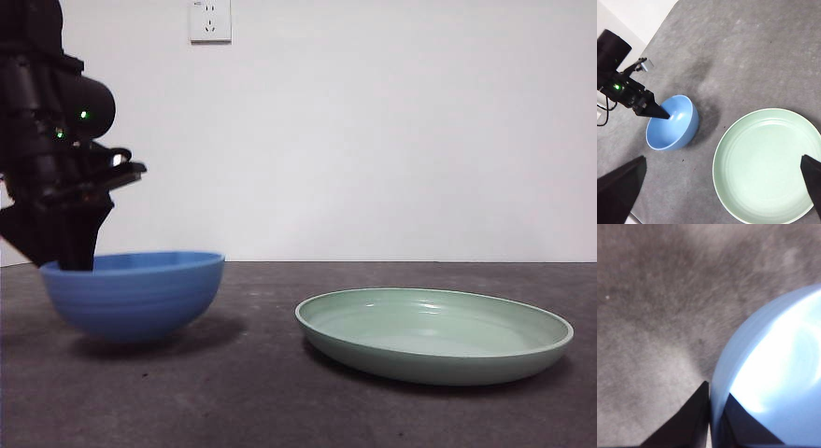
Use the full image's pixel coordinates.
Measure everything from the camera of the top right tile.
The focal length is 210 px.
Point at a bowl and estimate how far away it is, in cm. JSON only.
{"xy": [673, 123], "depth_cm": 51.9}
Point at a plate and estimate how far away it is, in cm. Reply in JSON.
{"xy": [771, 163], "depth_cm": 36.4}
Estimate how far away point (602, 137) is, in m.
0.69
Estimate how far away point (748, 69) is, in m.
0.51
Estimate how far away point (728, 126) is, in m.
0.46
